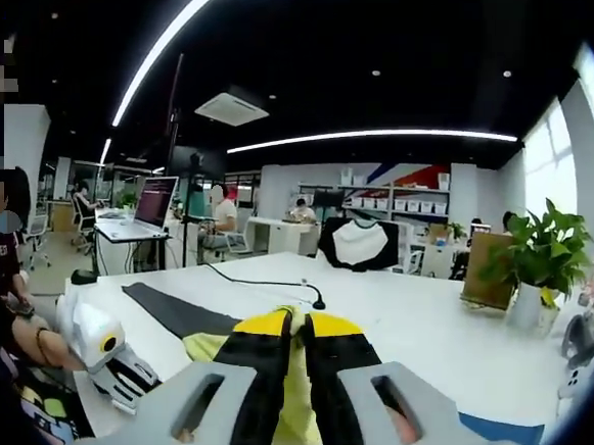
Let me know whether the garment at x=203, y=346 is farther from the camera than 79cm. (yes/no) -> No
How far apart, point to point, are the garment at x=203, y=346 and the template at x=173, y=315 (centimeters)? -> 13.7cm
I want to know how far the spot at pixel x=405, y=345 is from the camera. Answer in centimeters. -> 36.9cm
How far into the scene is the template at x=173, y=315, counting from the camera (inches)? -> 15.8in
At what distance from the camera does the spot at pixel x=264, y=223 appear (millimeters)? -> 3830mm
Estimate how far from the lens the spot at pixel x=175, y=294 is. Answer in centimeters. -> 51.9cm
